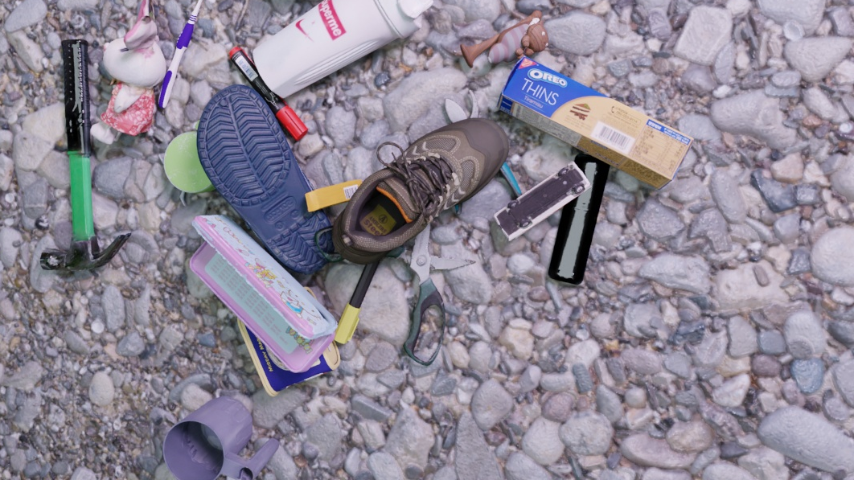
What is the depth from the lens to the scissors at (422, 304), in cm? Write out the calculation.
Opposite edges: (335, 342), (475, 261)
True size across the line of sight ≈ 19.7 cm
Apparent size = √((475 − 335)² + (342 − 261)²) = 162 px
Focal length ≈ 740 px
Distance from the camera = focal length × true size ÷ apparent size = 740 × 19.7 ÷ 162 = 90.0 cm
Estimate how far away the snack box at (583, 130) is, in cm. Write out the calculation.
Opposite edges: (507, 80), (679, 166)
True size across the line of sight ≈ 21.7 cm
Apparent size = √((679 − 507)² + (166 − 80)²) = 192 px
Distance from the camera = focal length × true size ÷ apparent size = 740 × 21.7 ÷ 192 = 83.6 cm
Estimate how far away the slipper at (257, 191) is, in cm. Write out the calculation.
Opposite edges: (212, 96), (317, 271)
True size across the line of sight ≈ 25.4 cm
Apparent size = √((317 − 212)² + (271 − 96)²) = 204 px
Distance from the camera = focal length × true size ÷ apparent size = 740 × 25.4 ÷ 204 = 92.1 cm
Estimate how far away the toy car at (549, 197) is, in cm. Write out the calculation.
Opposite edges: (499, 228), (584, 172)
True size across the line of sight ≈ 11.9 cm
Apparent size = √((584 − 499)² + (228 − 172)²) = 102 px
Distance from the camera = focal length × true size ÷ apparent size = 740 × 11.9 ÷ 102 = 86.3 cm
